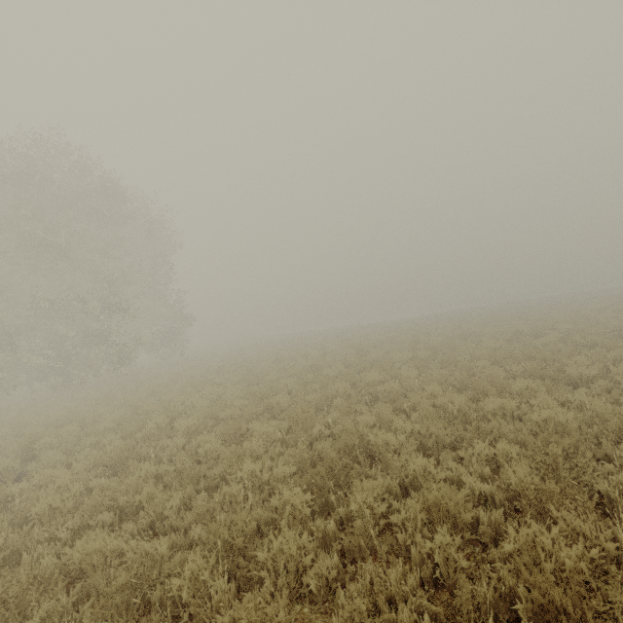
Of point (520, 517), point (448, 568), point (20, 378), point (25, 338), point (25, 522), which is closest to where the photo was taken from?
point (448, 568)

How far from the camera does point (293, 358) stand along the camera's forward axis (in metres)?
19.9

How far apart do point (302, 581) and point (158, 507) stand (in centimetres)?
276

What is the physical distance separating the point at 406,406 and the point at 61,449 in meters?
9.97

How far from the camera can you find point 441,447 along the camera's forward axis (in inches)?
232

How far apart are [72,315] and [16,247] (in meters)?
4.49

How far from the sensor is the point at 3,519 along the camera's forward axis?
556 centimetres

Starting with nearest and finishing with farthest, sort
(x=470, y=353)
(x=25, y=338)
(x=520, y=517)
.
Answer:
(x=520, y=517) → (x=470, y=353) → (x=25, y=338)

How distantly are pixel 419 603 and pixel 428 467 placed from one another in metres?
2.36

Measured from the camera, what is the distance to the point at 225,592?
325 centimetres

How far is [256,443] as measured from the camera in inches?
264

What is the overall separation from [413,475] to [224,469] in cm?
356

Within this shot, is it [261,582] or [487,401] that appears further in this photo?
[487,401]

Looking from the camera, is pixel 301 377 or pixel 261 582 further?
pixel 301 377

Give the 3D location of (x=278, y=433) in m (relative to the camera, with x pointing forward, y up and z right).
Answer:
(7.52, -2.95, -0.79)

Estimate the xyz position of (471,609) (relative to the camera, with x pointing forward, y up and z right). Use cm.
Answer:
(281, -269, 144)

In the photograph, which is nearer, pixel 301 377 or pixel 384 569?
pixel 384 569

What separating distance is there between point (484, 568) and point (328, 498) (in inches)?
82.5

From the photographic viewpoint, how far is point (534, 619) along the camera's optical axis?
2756mm

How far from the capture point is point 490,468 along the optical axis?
4.97 metres

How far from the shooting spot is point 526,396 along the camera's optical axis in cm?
739

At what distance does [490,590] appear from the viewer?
2959 mm

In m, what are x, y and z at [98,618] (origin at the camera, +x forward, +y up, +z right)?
(3.32, -3.27, -2.27)
